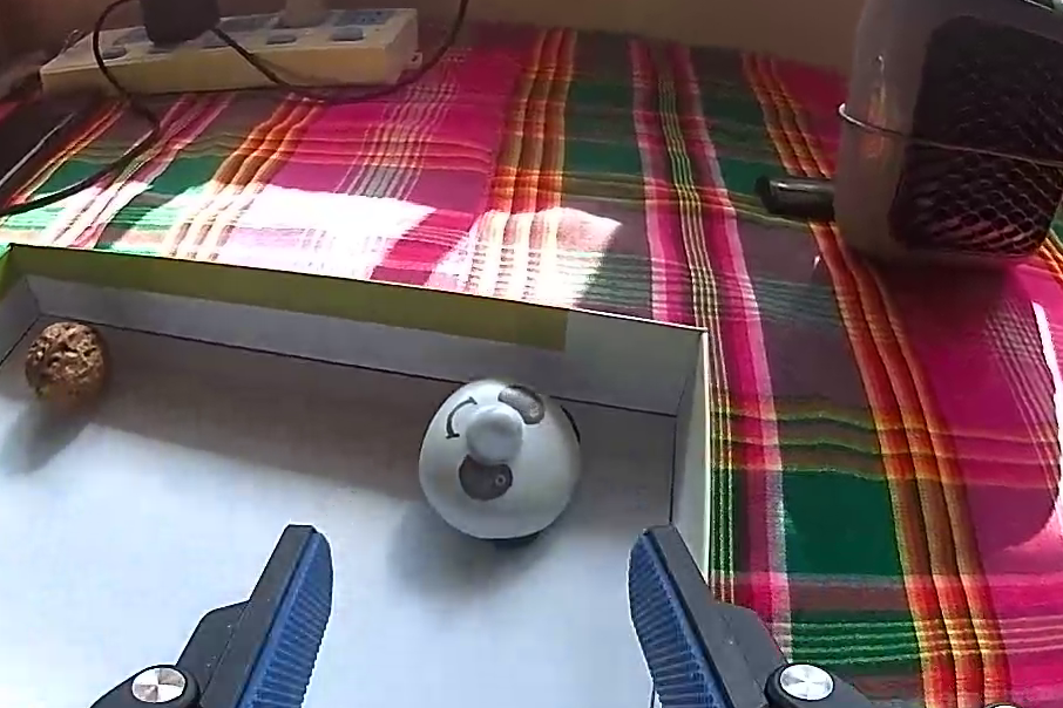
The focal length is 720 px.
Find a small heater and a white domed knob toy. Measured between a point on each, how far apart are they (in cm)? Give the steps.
Small heater: pixel (970, 76), depth ≈ 20.3 cm
White domed knob toy: pixel (501, 457), depth ≈ 17.6 cm
Difference in the image plane ≈ 21.7 cm
Depth difference = 20.3 - 17.6 = 2.7 cm
Straight-line distance = sqrt(difference in the image plane^2 + depth difference^2) = sqrt(21.7^2 + 2.7^2) = 21.9 cm
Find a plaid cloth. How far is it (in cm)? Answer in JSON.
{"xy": [983, 484], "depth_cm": 18.9}
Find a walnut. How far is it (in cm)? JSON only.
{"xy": [65, 367], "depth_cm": 20.1}
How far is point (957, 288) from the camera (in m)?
0.261
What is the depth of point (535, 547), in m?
0.180
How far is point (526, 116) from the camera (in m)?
0.360
